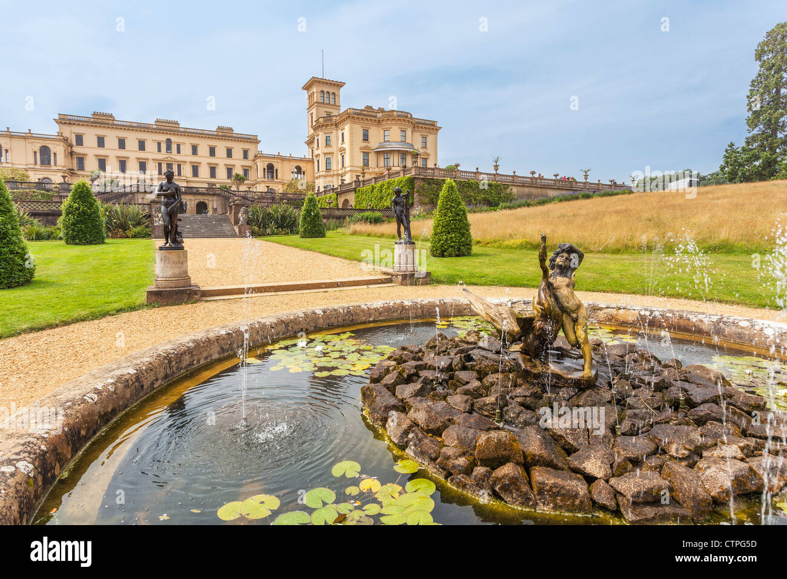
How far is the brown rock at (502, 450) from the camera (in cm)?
254.7
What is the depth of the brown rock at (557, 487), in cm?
232.4
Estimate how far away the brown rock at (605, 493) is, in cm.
232.0
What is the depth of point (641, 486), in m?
2.283
